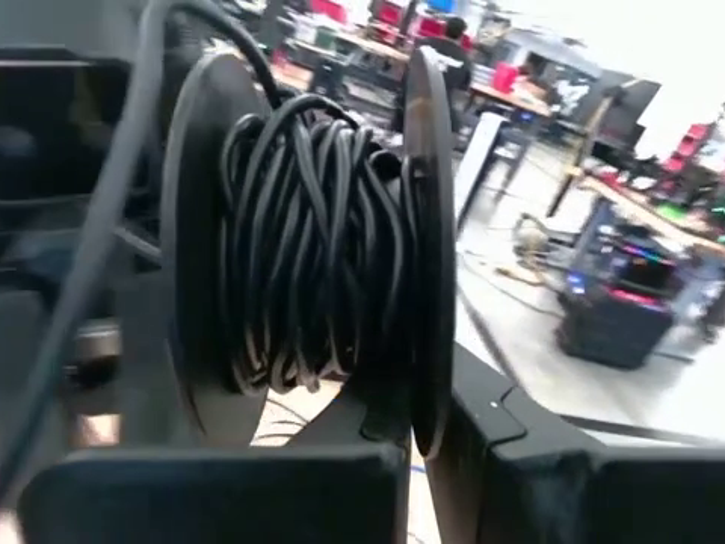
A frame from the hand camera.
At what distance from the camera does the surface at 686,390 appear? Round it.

The depth is 104 in.

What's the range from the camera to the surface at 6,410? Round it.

Estimated at 5 in.

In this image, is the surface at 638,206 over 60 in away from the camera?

yep

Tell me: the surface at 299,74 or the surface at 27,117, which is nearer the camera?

The surface at 27,117, it seems.

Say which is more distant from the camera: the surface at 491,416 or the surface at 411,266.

The surface at 411,266 is farther.

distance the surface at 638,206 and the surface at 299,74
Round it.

Roughly 80 in in a straight line.

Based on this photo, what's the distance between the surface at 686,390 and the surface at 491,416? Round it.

Looks like 125 in.

